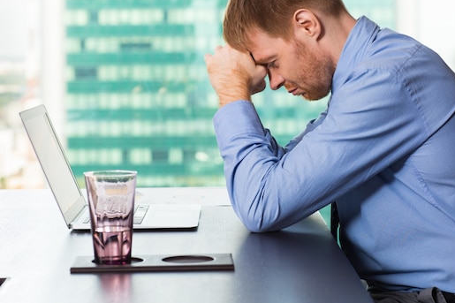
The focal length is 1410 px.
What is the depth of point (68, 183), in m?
2.592
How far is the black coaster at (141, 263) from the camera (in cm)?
211.5
